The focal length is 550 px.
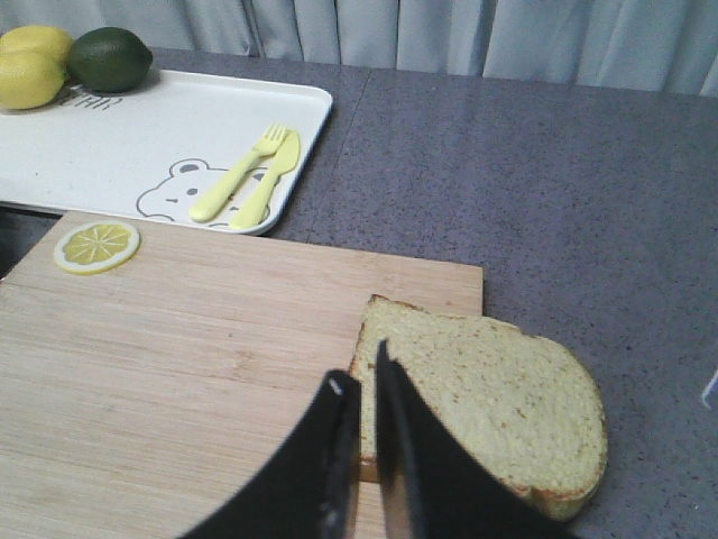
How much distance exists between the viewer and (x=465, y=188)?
51.0cm

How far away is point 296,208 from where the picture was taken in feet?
1.578

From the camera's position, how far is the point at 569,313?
39.6 cm

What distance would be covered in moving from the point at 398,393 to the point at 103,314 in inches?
12.50

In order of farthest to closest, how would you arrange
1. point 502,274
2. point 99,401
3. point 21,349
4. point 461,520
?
point 502,274
point 21,349
point 99,401
point 461,520

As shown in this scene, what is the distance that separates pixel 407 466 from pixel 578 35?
678mm

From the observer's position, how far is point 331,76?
2.232 feet

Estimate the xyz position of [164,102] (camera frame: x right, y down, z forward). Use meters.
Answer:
(-0.211, -0.169, 0.613)

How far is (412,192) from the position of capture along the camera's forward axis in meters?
0.502

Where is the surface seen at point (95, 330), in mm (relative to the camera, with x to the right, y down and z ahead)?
(-165, 47, 355)

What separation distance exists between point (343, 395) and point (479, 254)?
0.359 m

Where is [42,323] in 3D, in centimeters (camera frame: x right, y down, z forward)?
(-20.1, 4.3, 35.8)

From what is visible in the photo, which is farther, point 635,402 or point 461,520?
point 635,402

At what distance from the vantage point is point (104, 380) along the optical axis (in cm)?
32.7

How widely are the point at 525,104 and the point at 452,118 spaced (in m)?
0.094

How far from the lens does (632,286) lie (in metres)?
0.417

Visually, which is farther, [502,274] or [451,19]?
[451,19]

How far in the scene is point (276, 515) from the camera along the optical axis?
0.066 metres

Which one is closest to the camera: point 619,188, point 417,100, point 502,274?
point 502,274

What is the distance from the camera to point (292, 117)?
0.595 meters

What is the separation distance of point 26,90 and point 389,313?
0.468 m

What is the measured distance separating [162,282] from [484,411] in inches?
9.13

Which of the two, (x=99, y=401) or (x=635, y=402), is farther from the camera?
(x=635, y=402)
